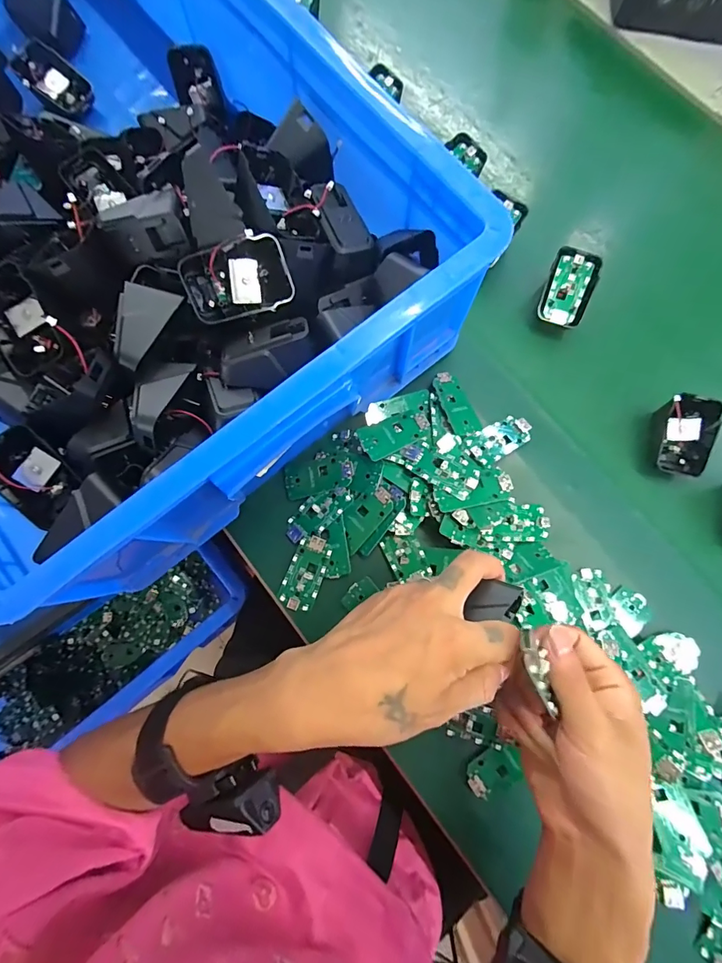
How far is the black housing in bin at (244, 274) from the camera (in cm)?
29.6
